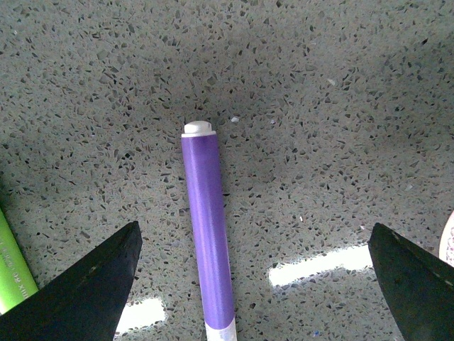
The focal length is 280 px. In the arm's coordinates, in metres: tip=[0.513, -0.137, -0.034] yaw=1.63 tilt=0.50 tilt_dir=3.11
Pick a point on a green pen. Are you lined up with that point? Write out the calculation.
Green pen: pixel (18, 285)
Where the gripper would land: (240, 215)
Error right in the picture ≈ -0.102 m
Error up in the picture ≈ -0.033 m
Picture right, in the arm's axes = (cos(yaw), sin(yaw)) = (cos(1.63), sin(1.63)) = (-0.059, 0.998)
Picture up, in the arm's axes = (-sin(yaw), cos(yaw)) = (-0.998, -0.059)
Move = error right × picture right + error up × picture up = -0.102 × (-0.059, 0.998) + (-0.033) × (-0.998, -0.059) = (0.039, -0.100) m
New position = tip + move = (0.513, -0.137) + (0.039, -0.100) = (0.552, -0.237) m
Length of the move = √(0.039² + (-0.100)²) = 0.107 m
Lined up (within 0.02 m)? 0.107 ≥ 0.02, so no
